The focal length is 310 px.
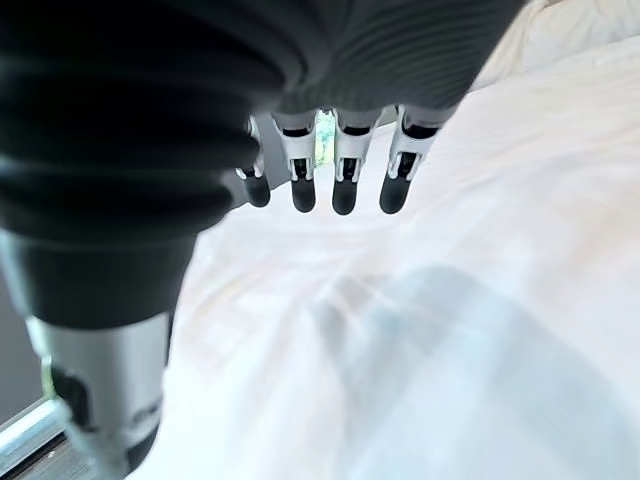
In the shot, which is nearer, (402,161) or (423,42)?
(423,42)

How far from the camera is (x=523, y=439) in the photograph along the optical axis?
137 mm

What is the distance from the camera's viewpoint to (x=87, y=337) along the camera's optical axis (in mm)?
63

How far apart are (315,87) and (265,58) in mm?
28

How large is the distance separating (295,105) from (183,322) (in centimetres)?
27.7

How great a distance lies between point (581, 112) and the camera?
0.410 metres

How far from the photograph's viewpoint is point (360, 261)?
0.960 ft

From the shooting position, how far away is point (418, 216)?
321 mm

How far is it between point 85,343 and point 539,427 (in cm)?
17.5

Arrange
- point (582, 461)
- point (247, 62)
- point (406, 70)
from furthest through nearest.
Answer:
point (582, 461), point (406, 70), point (247, 62)

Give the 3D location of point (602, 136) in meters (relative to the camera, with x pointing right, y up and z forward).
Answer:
(0.324, 0.129, 0.341)

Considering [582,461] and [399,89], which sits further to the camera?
[582,461]

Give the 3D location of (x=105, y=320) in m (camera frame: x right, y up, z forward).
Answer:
(-0.039, -0.013, 0.062)

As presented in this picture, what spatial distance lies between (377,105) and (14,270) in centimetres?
9.7

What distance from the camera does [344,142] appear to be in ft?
0.551

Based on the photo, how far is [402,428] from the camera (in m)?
0.161

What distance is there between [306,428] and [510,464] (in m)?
0.099

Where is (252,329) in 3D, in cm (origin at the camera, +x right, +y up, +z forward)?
(-4.5, -6.4, 27.3)

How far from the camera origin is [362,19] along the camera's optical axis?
2.52 inches

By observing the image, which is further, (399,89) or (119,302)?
(399,89)

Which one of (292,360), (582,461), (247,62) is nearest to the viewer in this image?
(247,62)

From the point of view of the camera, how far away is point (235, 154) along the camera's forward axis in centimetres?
6.5
